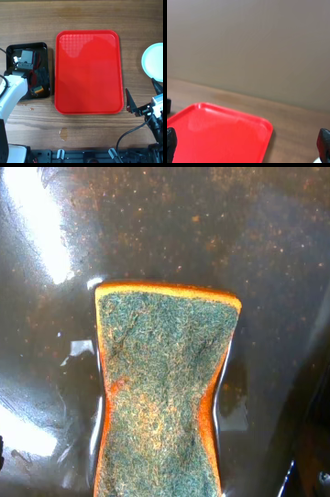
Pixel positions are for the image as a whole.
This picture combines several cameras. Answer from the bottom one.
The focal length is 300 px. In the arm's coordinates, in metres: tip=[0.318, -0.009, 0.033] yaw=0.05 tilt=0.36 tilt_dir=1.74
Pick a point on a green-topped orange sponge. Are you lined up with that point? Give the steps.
Green-topped orange sponge: at (166, 387)
Where the gripper would land: (148, 414)
Offset right in the image ≈ 0.007 m
Offset up in the image ≈ 0.011 m
Image right, in the arm's axes = (cos(yaw), sin(yaw)) = (cos(0.05), sin(0.05)) = (0.999, 0.050)
Image up, in the arm's axes = (-sin(yaw), cos(yaw)) = (-0.050, 0.999)
Move = offset right × image right + offset up × image up = 0.007 × (0.999, 0.050) + 0.011 × (-0.050, 0.999) = (0.006, 0.011) m
New position = tip + move = (0.318, -0.009) + (0.006, 0.011) = (0.324, 0.002) m
Length of the move = √(0.006² + 0.011²) = 0.013 m
Lined up (within 0.02 m)? 0.013 < 0.02, so yes
